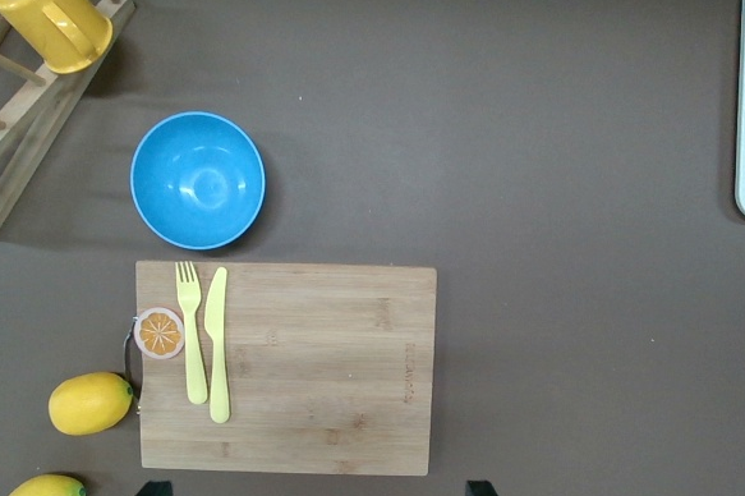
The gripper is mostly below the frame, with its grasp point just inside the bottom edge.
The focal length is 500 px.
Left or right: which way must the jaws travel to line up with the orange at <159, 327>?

left

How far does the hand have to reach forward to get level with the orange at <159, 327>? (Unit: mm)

approx. 379 mm

